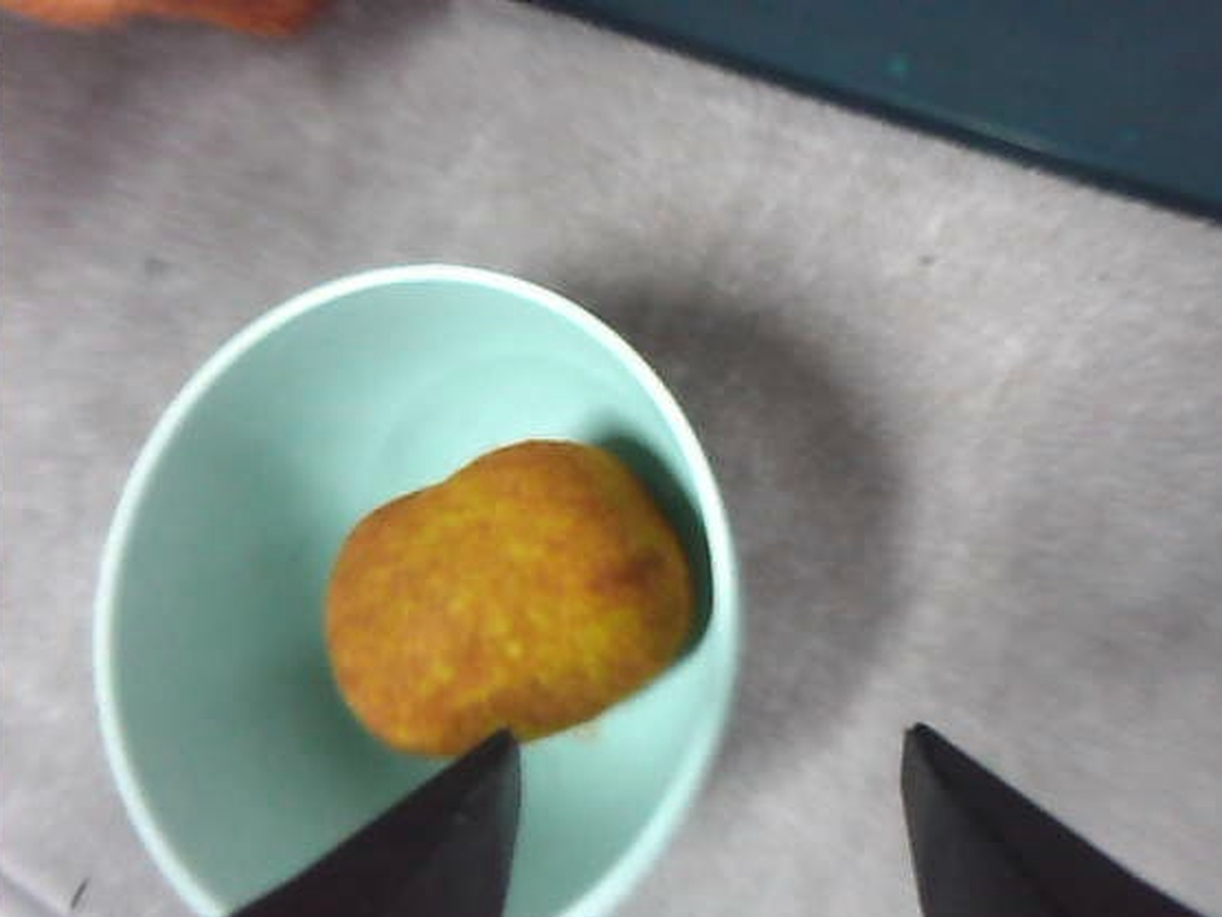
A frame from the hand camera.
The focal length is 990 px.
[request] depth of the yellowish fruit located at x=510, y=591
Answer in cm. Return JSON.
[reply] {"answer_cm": 17.1}
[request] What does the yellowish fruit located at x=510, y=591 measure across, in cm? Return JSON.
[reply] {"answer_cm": 6.9}
